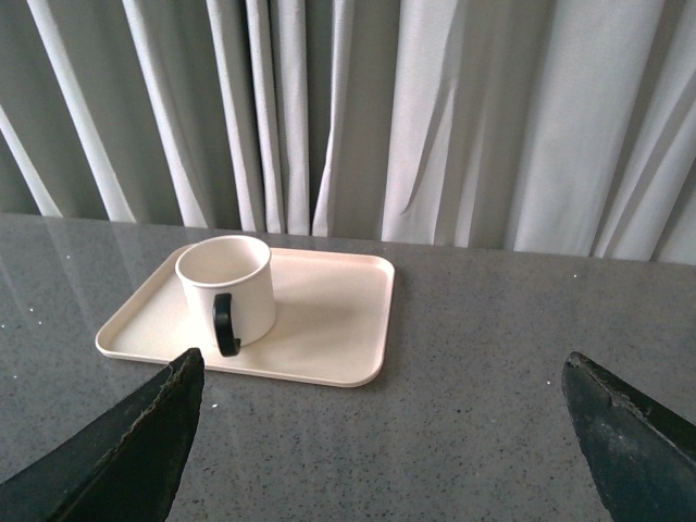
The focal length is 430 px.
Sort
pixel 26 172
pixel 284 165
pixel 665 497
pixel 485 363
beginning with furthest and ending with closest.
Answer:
pixel 26 172 → pixel 284 165 → pixel 485 363 → pixel 665 497

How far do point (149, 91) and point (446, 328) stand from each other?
0.496m

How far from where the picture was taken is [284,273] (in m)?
0.581

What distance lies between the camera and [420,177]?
561mm

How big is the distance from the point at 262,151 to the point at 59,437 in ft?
1.329

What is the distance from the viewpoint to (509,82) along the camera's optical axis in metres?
0.503

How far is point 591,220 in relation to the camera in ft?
1.832

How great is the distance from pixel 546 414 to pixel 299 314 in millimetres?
275

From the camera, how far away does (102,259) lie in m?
0.629

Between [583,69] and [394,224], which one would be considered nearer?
[583,69]

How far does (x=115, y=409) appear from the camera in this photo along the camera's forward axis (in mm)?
76

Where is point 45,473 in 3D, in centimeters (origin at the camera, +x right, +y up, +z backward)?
(-4.4, -3.0, -6.2)

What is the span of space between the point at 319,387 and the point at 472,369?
0.501 feet

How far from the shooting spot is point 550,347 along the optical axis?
1.489ft

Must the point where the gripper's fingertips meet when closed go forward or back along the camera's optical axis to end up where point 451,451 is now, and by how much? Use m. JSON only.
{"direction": "forward", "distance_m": 0.252}

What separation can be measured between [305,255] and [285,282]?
61mm

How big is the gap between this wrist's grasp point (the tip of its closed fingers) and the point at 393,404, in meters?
0.314

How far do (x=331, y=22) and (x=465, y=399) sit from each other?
0.434 meters

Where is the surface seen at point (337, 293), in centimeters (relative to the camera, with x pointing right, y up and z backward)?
(-1.3, -3.4, -54.3)

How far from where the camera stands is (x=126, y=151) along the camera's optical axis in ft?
2.200

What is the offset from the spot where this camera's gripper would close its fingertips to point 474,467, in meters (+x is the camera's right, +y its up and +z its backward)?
(0.092, -0.137, -0.240)

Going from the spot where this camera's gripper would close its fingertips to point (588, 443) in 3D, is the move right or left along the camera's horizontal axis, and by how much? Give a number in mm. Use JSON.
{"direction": "right", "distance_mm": 43}

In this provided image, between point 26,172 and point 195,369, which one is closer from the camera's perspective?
point 195,369

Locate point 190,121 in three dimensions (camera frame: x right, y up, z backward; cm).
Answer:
(-22.5, 20.7, -61.6)

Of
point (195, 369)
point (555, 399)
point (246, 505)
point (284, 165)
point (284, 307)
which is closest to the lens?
point (195, 369)

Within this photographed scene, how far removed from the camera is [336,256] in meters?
0.600

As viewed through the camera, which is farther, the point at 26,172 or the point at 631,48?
the point at 26,172
